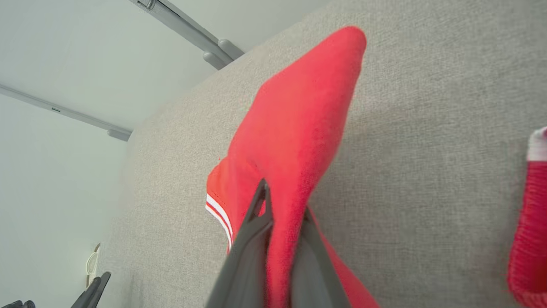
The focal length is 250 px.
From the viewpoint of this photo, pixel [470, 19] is 17 centimeters away.
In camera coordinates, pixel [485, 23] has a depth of 16 centimeters.
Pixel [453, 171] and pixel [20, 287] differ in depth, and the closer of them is pixel [453, 171].
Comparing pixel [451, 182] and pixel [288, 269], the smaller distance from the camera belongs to pixel [288, 269].
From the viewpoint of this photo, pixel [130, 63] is 82 centimeters away.
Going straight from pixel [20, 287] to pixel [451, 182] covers 169 centimeters.
